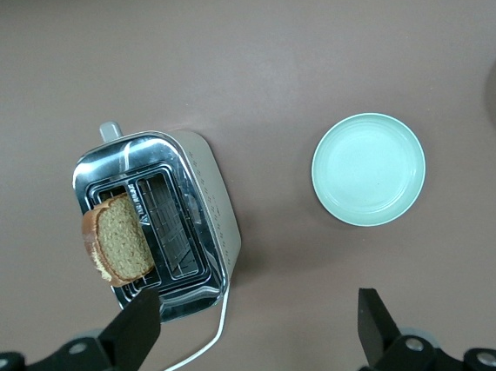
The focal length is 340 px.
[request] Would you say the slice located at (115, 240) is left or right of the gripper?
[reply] Left.
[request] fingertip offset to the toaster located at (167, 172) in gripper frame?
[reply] Left 0.132 meters / up 0.034 meters / forward 0.261 meters.
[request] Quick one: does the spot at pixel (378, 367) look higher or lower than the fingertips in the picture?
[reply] Lower.
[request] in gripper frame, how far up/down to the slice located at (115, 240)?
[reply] Down 0.046 meters.
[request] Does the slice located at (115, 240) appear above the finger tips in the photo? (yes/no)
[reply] Yes.
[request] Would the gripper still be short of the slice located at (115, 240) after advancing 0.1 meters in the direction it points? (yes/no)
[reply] Yes.
